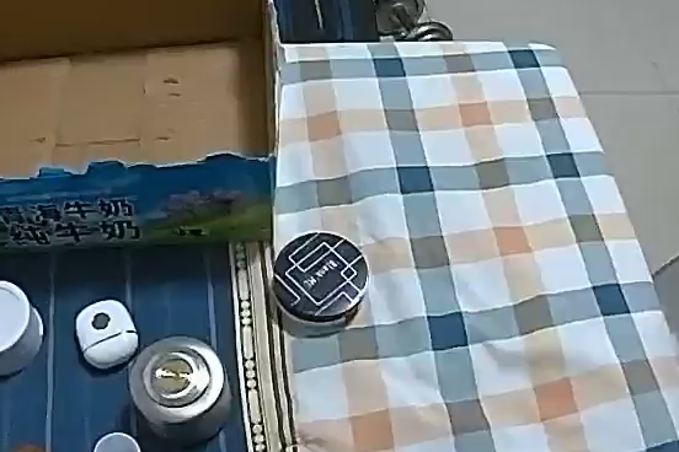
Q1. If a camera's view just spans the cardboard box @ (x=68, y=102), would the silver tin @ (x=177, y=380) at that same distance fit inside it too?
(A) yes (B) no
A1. A

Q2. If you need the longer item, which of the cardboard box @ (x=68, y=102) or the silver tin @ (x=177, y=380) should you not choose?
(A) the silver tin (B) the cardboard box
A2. A

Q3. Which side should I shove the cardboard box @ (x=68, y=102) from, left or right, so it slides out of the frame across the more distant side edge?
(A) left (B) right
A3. A

